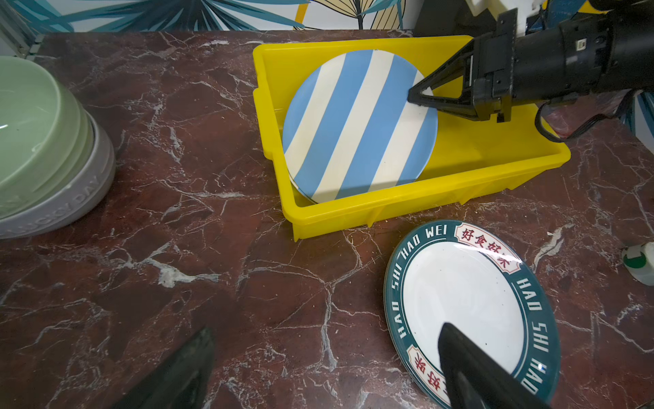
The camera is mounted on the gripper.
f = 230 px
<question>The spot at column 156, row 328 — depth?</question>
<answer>The camera is separated from the spot at column 156, row 328 by 24.2 cm.</answer>
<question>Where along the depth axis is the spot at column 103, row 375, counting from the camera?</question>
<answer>In this image, the depth of the spot at column 103, row 375 is roughly 22.1 cm.</answer>
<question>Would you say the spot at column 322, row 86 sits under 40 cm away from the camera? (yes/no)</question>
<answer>Yes</answer>
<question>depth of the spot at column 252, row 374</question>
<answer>Seen from the camera, the spot at column 252, row 374 lies at a depth of 23.5 cm.</answer>
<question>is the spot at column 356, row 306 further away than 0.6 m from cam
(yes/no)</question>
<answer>No</answer>
